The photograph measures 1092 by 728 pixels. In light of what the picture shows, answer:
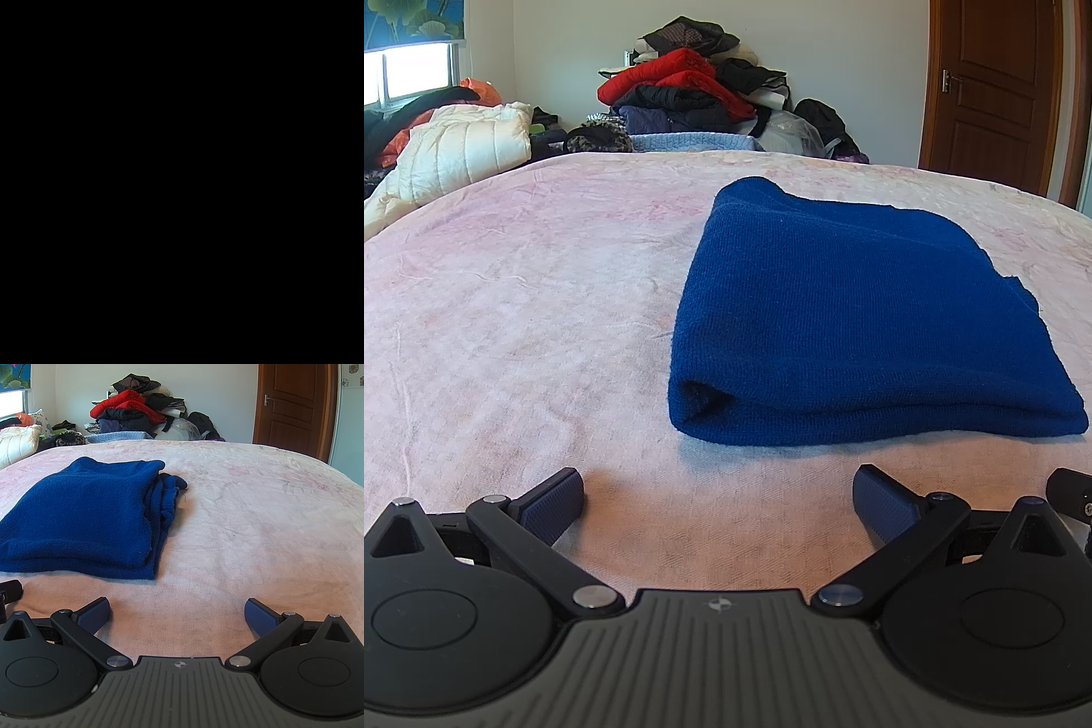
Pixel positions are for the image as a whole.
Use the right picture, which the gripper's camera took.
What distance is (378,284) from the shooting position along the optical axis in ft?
0.920

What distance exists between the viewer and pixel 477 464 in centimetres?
14.5

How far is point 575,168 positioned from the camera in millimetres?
589

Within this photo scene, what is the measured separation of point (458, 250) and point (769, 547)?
15.25 inches

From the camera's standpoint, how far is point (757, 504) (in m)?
0.140

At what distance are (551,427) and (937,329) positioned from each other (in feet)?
0.579

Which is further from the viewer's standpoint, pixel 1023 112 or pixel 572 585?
pixel 1023 112

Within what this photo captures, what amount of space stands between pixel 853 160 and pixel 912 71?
0.734 m

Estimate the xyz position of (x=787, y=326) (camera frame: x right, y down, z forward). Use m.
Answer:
(0.026, -0.016, 0.177)

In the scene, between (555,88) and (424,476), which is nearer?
(424,476)

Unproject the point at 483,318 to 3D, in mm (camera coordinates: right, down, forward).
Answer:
(-156, -30, 236)

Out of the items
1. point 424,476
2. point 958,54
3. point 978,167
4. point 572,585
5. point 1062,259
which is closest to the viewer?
point 572,585

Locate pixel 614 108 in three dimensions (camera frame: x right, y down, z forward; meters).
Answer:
(-0.518, -1.183, 1.626)

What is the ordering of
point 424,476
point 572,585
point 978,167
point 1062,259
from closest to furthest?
point 572,585 → point 424,476 → point 1062,259 → point 978,167

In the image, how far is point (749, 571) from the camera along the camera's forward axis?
119 mm

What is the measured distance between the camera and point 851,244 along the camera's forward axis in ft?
0.693

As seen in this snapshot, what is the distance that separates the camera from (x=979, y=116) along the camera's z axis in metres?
1.778

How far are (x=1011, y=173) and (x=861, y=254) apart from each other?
2606mm

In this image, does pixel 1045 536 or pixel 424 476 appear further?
pixel 424 476

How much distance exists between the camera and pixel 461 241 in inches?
13.85

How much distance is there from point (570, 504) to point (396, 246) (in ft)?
1.523

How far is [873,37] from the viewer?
5.523 ft

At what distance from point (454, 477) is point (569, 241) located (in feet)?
0.832
